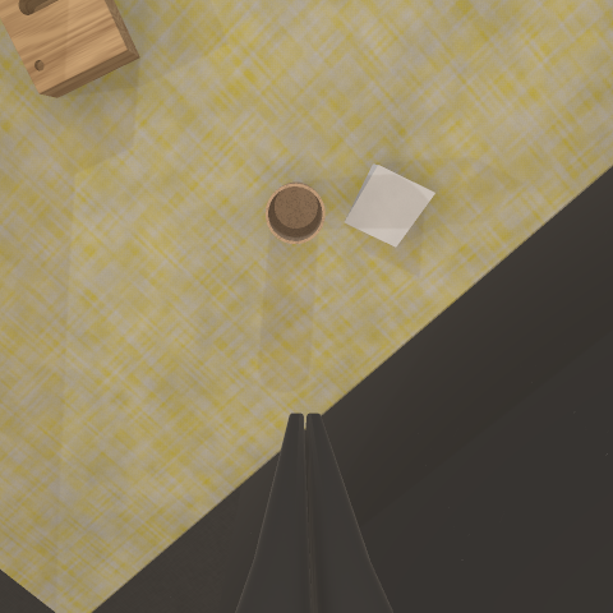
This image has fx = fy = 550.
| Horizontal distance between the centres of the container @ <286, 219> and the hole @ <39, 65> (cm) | 19.8 centimetres |
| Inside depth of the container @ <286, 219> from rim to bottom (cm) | 5.4 centimetres |
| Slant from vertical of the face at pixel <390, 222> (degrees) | 58 deg |
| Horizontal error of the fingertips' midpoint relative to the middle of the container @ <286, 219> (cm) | 3.3 centimetres |
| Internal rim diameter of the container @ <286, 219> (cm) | 3.6 centimetres |
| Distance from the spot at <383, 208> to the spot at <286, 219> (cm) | 7.3 centimetres |
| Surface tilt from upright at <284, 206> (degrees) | 90 deg |
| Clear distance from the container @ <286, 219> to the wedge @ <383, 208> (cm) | 2.0 centimetres |
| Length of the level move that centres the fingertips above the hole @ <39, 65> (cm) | 22.0 centimetres |
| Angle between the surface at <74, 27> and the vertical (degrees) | 90 deg |
